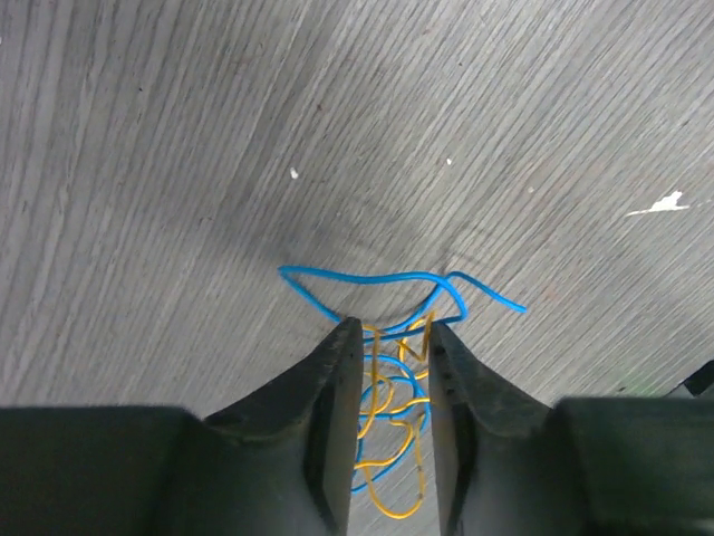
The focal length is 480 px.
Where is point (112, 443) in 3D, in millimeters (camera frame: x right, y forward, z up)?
(-17, 35, -12)

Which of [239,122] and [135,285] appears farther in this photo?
[135,285]

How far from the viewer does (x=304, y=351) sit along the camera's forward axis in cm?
18.5

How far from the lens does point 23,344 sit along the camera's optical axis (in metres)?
0.170

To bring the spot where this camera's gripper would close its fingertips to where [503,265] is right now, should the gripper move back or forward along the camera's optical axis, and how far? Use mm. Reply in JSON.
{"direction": "forward", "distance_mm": 20}

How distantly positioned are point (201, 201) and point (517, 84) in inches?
3.75

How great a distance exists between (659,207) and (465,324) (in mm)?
81

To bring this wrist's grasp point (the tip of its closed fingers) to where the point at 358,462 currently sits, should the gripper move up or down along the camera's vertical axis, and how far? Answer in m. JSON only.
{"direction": "down", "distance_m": 0.076}

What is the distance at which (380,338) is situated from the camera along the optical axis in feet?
0.606

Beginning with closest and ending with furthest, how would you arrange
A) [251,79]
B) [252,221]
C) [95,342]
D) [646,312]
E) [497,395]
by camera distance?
[497,395] < [251,79] < [252,221] < [95,342] < [646,312]

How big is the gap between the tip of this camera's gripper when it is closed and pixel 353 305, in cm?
2.8

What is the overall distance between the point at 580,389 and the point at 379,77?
17.5 centimetres

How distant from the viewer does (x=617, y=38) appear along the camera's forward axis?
0.124 meters

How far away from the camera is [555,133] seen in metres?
0.140

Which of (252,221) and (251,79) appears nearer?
(251,79)

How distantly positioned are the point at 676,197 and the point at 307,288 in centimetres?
13.2

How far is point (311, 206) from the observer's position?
0.147 m

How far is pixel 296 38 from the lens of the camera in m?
0.119

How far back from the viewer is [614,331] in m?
0.197

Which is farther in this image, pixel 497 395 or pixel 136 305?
pixel 136 305

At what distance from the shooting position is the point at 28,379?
179 mm

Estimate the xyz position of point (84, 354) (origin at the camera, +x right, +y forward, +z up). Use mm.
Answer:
(-94, 175, -30)

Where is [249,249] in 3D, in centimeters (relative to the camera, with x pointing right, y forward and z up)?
(-3.3, 15.5, 0.6)

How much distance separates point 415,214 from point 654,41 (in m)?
0.083

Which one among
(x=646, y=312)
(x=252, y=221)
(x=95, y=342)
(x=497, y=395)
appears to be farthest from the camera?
(x=646, y=312)

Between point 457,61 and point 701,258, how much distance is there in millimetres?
130

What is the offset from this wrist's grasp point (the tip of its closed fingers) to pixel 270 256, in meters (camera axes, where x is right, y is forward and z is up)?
(-0.039, 0.009, 0.023)
